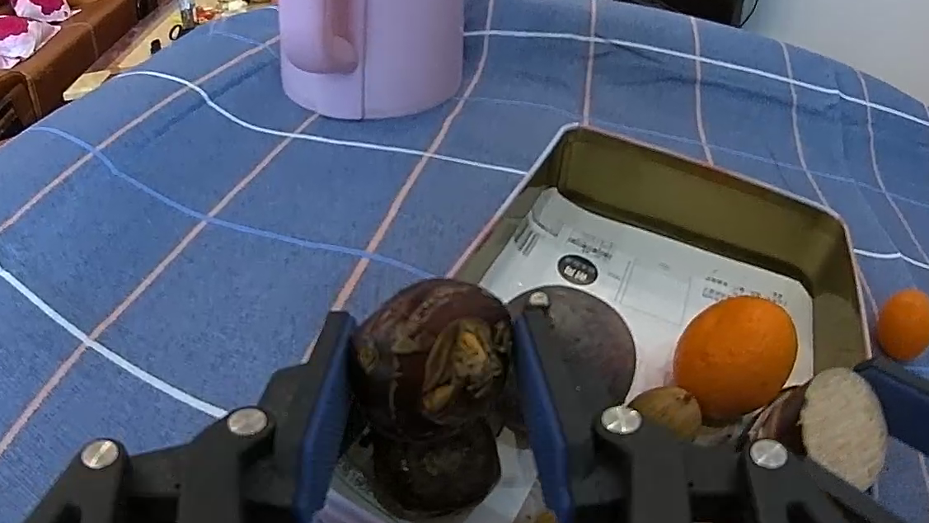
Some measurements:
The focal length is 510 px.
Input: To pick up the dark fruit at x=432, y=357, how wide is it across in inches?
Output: I'd put it at 1.4 inches.
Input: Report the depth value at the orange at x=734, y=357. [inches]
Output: Maybe 5.3 inches.
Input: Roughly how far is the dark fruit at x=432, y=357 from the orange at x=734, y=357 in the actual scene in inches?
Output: Around 4.1 inches.
